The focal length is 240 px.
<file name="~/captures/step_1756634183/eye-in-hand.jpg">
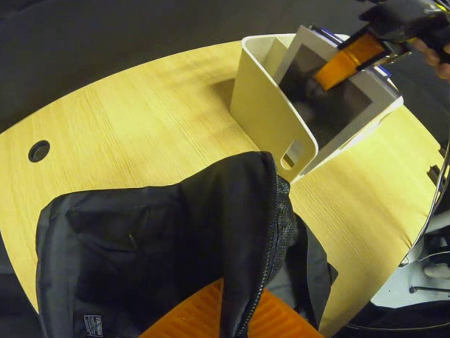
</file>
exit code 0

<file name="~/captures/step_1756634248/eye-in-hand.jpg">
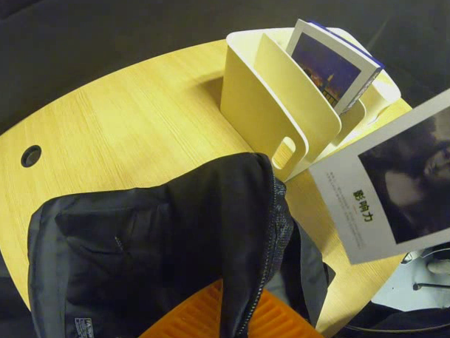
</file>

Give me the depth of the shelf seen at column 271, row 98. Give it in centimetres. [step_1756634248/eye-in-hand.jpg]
About 31.3 cm.
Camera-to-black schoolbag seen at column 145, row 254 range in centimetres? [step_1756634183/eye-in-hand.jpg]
It's 31.2 cm away.
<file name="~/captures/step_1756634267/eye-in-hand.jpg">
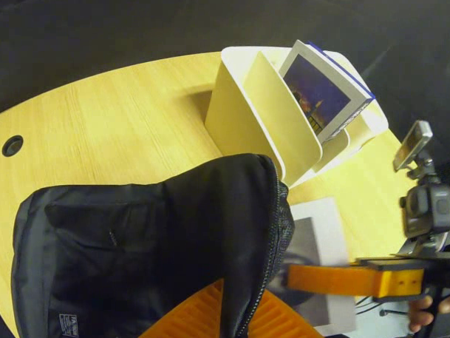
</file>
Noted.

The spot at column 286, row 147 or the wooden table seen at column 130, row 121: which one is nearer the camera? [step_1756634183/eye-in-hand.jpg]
the spot at column 286, row 147
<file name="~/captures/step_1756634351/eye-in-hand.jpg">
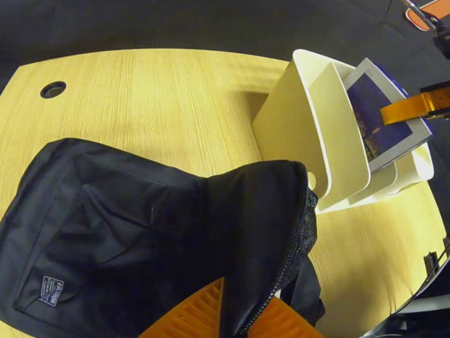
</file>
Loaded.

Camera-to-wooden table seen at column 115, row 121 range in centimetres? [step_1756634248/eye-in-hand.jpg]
Depth: 44.3 cm.
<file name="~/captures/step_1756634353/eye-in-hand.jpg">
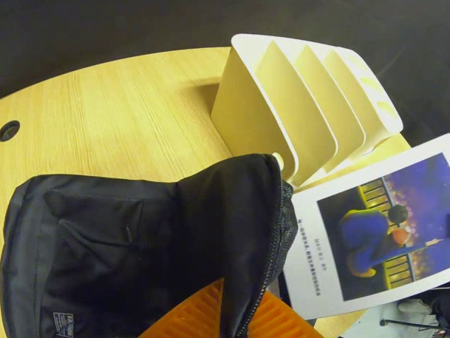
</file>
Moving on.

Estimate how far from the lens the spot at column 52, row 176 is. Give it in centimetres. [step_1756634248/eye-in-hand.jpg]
Looks like 36.7 cm.
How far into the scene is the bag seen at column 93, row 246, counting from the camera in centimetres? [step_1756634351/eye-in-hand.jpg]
Maybe 23.2 cm.
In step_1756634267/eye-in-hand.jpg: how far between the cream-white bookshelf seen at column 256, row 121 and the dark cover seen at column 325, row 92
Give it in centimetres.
Somewhere around 13.5 cm.
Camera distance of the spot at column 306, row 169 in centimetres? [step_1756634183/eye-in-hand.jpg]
Depth: 38.4 cm.
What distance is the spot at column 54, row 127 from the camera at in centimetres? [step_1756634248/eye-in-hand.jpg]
Depth: 41.8 cm.
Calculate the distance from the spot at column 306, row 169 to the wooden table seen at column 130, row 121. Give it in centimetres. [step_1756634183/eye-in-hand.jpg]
Around 35.2 cm, point to point.
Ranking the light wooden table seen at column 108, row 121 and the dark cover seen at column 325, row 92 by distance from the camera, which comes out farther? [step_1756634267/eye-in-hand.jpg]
The farther one is the light wooden table.
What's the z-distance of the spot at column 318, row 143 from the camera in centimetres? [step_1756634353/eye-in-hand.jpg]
That's 33.9 cm.
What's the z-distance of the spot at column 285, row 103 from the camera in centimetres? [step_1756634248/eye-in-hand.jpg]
Close to 40.8 cm.
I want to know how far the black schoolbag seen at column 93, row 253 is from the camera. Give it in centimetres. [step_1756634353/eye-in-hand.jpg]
That's 23.5 cm.
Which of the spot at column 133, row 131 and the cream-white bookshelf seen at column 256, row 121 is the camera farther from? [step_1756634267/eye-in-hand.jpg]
The spot at column 133, row 131 sits farther back.
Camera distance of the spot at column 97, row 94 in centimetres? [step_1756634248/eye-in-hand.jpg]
The camera is 47.0 cm from the spot at column 97, row 94.
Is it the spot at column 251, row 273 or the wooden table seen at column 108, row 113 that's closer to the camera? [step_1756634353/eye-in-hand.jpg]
The spot at column 251, row 273, it seems.
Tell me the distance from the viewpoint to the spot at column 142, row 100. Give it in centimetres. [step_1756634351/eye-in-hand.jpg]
Looks like 41.5 cm.
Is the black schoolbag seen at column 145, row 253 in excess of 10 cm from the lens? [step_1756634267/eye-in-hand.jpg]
yep
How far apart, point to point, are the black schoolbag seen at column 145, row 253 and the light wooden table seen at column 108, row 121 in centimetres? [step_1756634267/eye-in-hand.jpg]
31.7 cm or so.
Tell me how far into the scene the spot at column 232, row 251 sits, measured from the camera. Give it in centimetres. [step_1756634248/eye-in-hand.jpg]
Maybe 11.5 cm.
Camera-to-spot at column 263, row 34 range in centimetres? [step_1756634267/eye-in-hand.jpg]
It's 61.6 cm away.
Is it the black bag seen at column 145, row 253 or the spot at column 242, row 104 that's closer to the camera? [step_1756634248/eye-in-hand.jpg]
the black bag seen at column 145, row 253
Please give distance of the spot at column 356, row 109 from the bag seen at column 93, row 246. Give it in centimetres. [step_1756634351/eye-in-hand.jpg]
About 45.1 cm apart.
